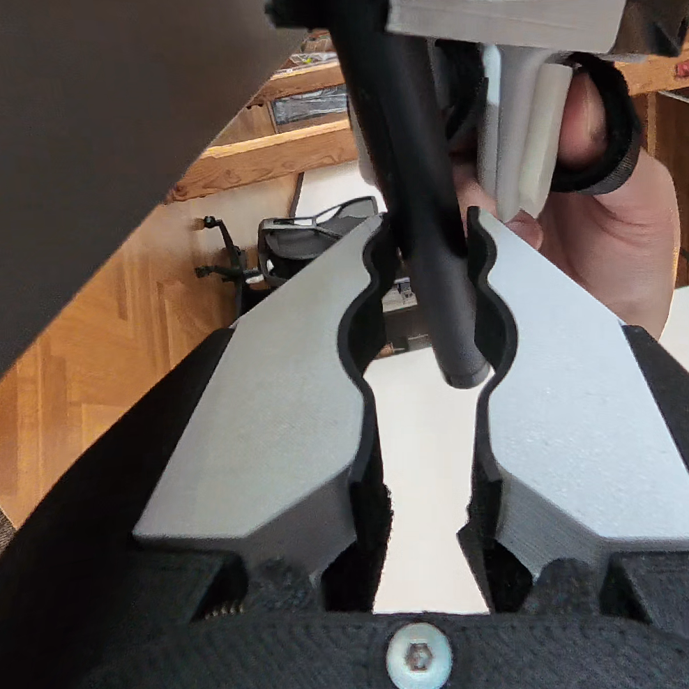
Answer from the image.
Input: Does pixel (377, 139) fall at a range of less than 6 centimetres from the camera?
Output: no
Input: What's the 3D distance pixel (173, 180) to pixel (321, 383), in centimetres?
Output: 3.7 centimetres
Input: Please verify whether the lens is less than 5.9 centimetres from pixel (455, 63).
Output: no
Input: Checking: how far is pixel (421, 118) from pixel (377, 139), in centimetres?
Output: 0.9 centimetres
Input: Pixel (67, 10) — depth, in centimetres?
Output: 6.5 centimetres
Input: does the camera sit more than 20 centimetres from pixel (627, 351)
Output: no
